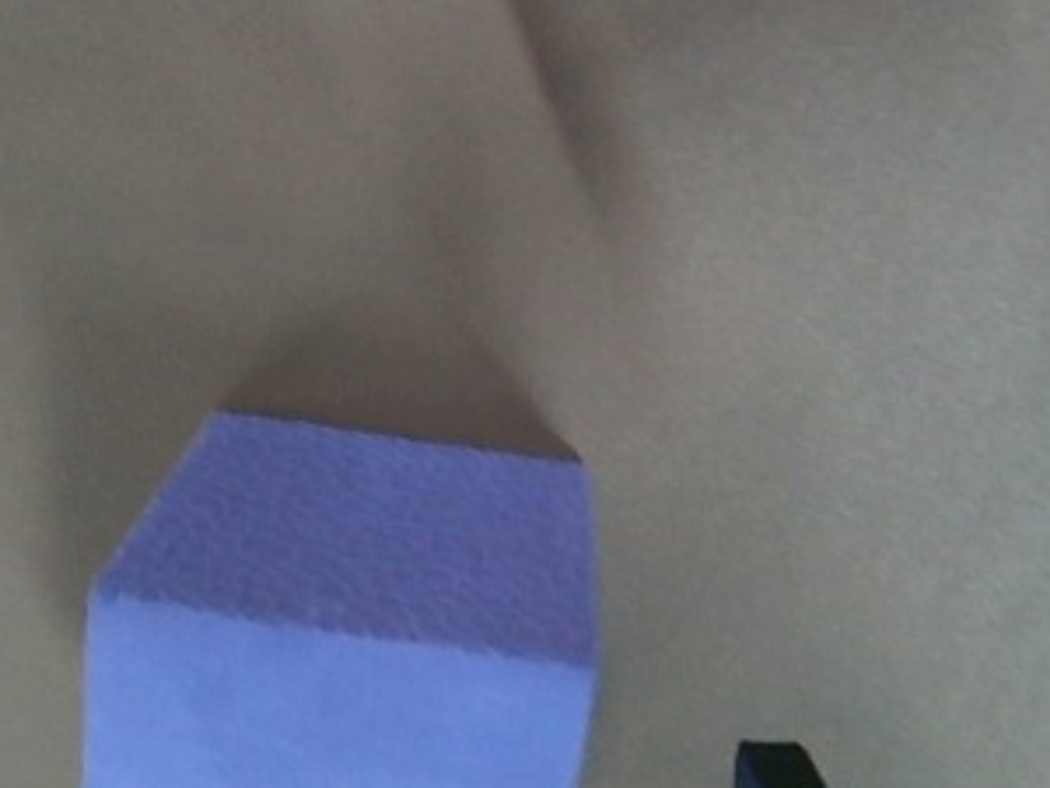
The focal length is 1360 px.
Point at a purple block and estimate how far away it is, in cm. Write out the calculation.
Location: (344, 621)
Opposite edges: (90, 680), (576, 769)
Apparent span = √((576 − 90)² + (769 − 680)²) = 494 px
Real span ≈ 5.6 cm
Distance = focal length × real span ÷ apparent span = 1360 × 5.6 ÷ 494 = 15.4 cm
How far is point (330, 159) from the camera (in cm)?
20.1
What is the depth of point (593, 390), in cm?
20.7
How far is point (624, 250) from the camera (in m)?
0.201
